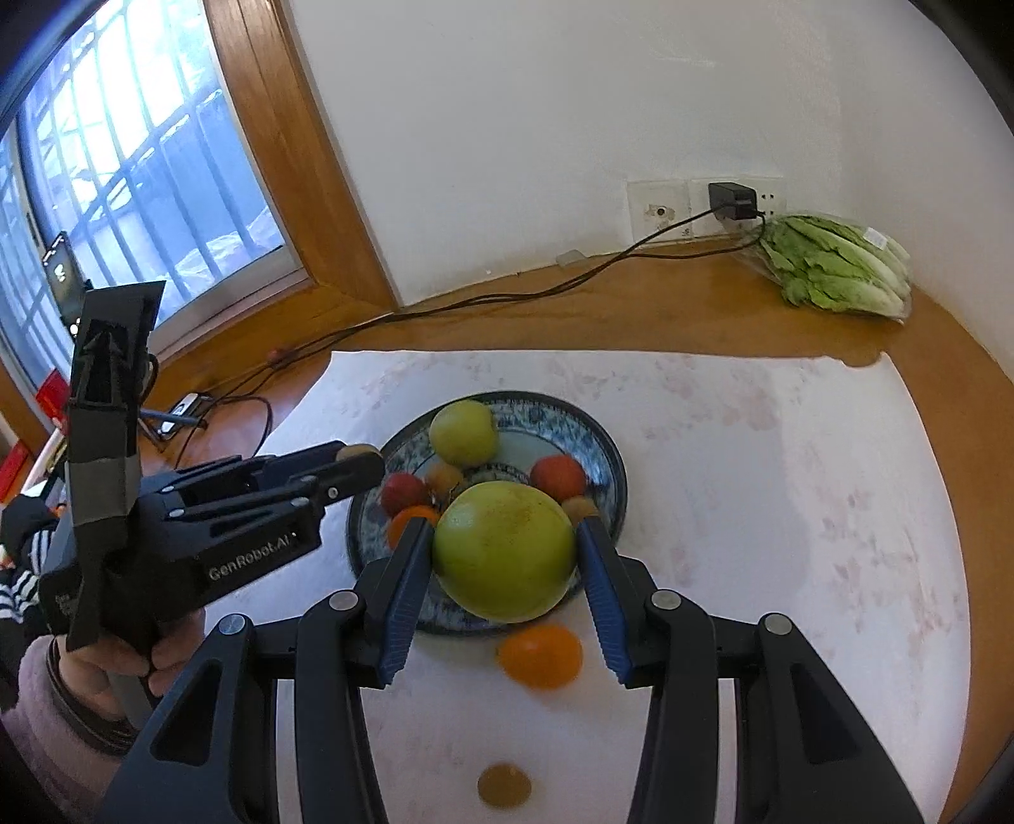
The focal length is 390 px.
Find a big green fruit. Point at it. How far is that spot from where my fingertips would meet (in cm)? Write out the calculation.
Where the fingertips would meet: at (512, 536), depth ~ 12.9 cm
Big green fruit: at (505, 550), depth ~ 10.2 cm
Ahead = object depth - fingertip depth = 10.2 - 12.9 = -2.7 cm
Right of the fingertips ~ -0.2 cm
Down from the fingertips ~ -0.4 cm
Distance = sqrt(ahead**2 + right**2 + down**2) = sqrt((-2.7)**2 + (-0.2)**2 + (-0.4)**2) = 2.7 cm
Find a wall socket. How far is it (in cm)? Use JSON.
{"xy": [769, 187], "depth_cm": 39.2}
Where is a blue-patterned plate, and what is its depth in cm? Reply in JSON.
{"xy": [537, 424], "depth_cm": 26.9}
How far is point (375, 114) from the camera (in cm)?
32.2
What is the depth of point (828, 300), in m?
0.294
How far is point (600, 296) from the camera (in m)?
0.403
